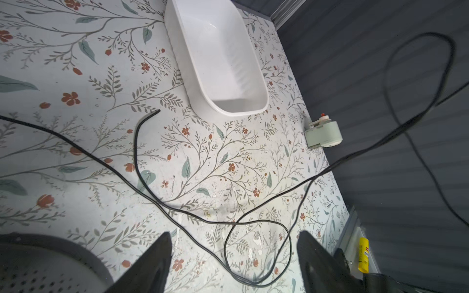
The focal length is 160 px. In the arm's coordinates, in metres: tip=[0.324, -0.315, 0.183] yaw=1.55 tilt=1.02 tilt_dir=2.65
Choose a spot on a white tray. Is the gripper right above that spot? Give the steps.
White tray: at (209, 38)
Where the gripper would land: (158, 230)
Gap right in the image: about 0.042 m
Gap up in the image: about 0.362 m
Image right, in the arm's axes = (cos(yaw), sin(yaw)) = (cos(1.55), sin(1.55)) = (0.021, 1.000)
Image up, in the arm's axes = (-sin(yaw), cos(yaw)) = (-1.000, 0.021)
Move = gap right * image right + gap up * image up = 0.042 * (0.021, 1.000) + 0.362 * (-1.000, 0.021) = (-0.361, 0.050) m
New position = tip + move = (0.324, -0.315) + (-0.361, 0.050) = (-0.037, -0.265) m
Length of the move = sqrt((-0.361)^2 + 0.050^2) = 0.364 m
Lined up (within 0.02 m)? 0.364 >= 0.02, so no
